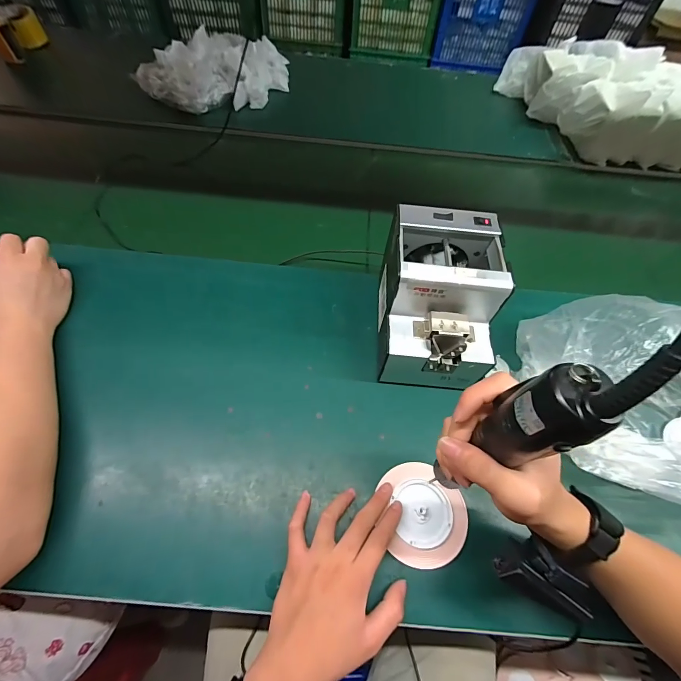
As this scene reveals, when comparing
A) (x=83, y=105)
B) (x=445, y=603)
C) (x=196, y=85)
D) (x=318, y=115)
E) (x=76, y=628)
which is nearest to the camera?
(x=445, y=603)

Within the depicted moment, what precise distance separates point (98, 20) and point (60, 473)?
2274 millimetres

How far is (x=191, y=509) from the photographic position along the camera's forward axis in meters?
0.37

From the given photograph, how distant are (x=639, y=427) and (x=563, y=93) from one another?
0.76m

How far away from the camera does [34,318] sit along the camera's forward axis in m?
0.43

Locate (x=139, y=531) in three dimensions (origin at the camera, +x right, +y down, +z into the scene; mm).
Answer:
(-208, 197, 353)

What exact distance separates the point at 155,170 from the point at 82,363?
435mm

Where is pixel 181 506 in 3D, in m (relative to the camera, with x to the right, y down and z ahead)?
(-0.171, 0.179, 0.368)

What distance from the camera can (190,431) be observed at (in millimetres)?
407

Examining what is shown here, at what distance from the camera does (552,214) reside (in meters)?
0.87

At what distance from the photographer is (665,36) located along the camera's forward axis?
1.58 m

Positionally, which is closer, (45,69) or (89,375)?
(89,375)

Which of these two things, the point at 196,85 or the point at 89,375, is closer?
the point at 89,375

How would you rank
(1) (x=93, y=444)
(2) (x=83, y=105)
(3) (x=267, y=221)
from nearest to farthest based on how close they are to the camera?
(1) (x=93, y=444), (3) (x=267, y=221), (2) (x=83, y=105)

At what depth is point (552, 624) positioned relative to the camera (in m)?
0.32

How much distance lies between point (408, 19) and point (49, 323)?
2.14m

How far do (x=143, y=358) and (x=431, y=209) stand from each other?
41.0 cm

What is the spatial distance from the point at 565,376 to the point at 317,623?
0.29 metres

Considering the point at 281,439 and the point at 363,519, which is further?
the point at 281,439

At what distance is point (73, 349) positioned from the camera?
0.44 metres

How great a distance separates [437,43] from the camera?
1.75 m

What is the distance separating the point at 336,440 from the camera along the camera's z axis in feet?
1.37

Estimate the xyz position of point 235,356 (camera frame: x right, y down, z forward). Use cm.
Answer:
(-14.0, 2.1, 45.6)
